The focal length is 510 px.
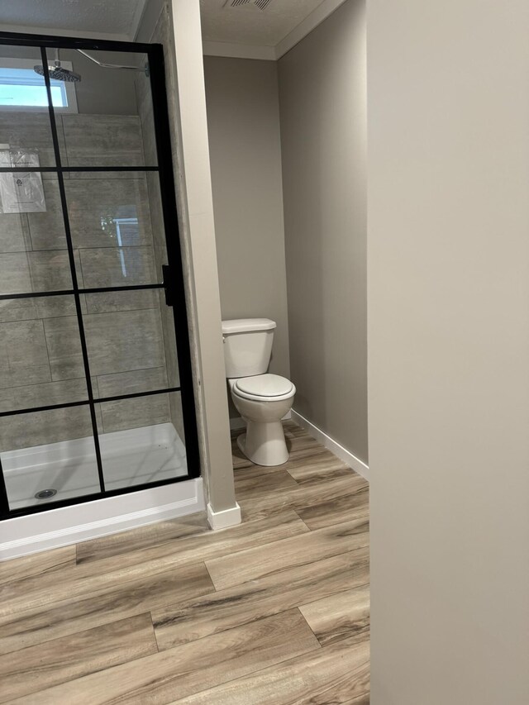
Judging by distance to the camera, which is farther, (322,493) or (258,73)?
(258,73)

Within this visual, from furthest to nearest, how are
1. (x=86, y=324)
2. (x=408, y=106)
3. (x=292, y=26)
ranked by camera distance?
(x=292, y=26) > (x=86, y=324) > (x=408, y=106)

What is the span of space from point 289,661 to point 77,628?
0.79 m

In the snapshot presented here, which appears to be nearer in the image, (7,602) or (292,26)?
(7,602)

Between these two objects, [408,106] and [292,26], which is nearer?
[408,106]

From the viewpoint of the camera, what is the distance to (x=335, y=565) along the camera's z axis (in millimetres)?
2096

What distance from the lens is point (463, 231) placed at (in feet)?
2.59

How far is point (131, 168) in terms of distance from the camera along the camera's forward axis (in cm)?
231

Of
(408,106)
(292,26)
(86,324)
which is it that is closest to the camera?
(408,106)

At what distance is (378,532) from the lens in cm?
113

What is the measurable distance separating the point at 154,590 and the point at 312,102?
2.64 metres

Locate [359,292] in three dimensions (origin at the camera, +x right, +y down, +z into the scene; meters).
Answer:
(0.49, -0.31, 2.63)

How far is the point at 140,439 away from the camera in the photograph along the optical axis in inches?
103

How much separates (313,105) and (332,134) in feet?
0.99

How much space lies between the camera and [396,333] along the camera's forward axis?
3.24 ft

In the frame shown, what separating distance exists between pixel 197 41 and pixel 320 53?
1.02 meters

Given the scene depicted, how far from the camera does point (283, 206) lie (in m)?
3.46

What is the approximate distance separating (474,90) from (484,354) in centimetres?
39

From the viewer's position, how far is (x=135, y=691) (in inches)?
61.6

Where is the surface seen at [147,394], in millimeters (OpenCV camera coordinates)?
(-585, 211, 2525)

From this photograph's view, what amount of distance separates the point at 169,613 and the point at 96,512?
2.38ft

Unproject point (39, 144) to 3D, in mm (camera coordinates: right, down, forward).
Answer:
(-972, -899, 2180)

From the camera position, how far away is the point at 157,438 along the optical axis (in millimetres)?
2635
